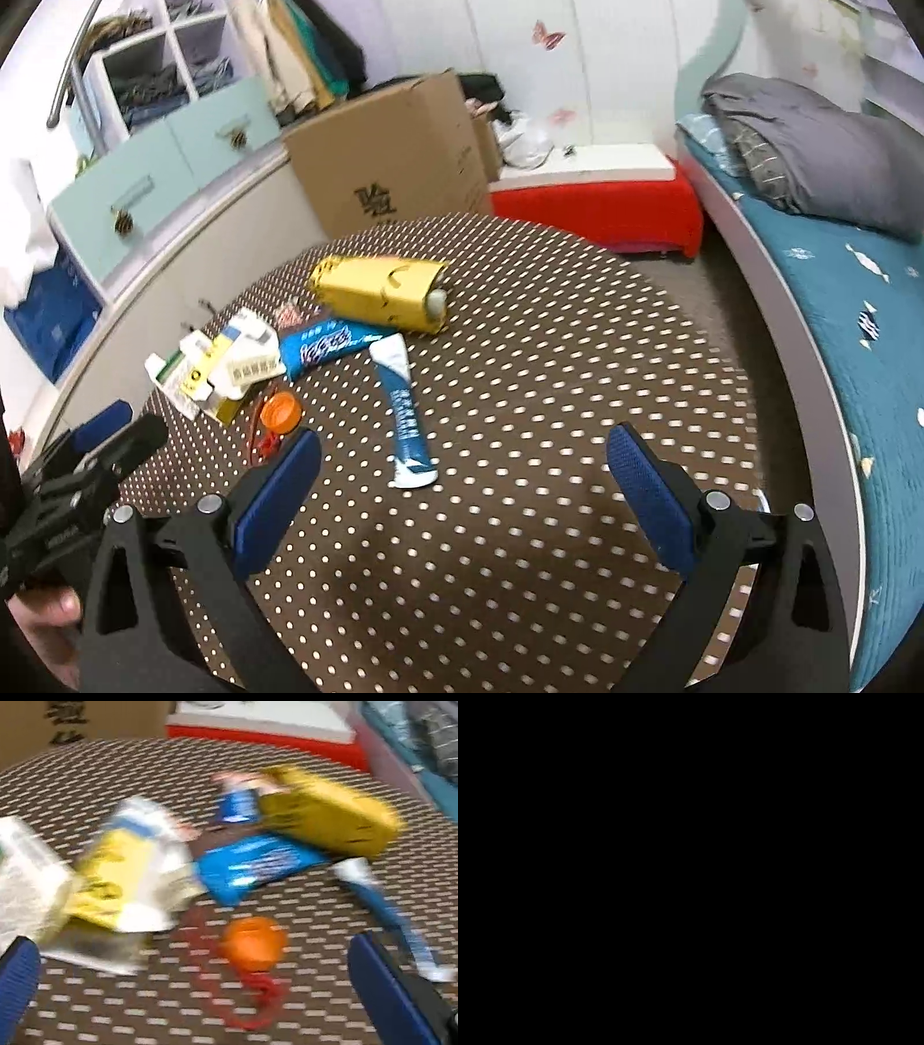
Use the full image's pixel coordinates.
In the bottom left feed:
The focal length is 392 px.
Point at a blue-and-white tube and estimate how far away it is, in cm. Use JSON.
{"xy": [393, 914], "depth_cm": 22.2}
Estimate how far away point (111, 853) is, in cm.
19.4
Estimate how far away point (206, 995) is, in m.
0.19
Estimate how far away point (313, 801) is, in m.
0.24
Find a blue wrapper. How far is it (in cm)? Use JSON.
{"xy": [256, 866], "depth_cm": 24.2}
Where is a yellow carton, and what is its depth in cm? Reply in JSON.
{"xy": [330, 812], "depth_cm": 24.0}
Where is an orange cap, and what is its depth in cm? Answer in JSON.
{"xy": [253, 945], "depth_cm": 20.2}
